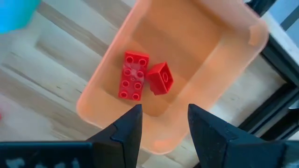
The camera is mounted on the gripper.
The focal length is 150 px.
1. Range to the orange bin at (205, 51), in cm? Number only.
21.4
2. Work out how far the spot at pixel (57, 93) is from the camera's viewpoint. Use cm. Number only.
22.3
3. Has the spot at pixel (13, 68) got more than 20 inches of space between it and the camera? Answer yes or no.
no
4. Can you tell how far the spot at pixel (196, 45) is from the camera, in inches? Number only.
8.3
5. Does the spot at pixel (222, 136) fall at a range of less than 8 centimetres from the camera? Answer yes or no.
yes
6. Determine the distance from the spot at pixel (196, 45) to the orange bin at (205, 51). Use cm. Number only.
1.7
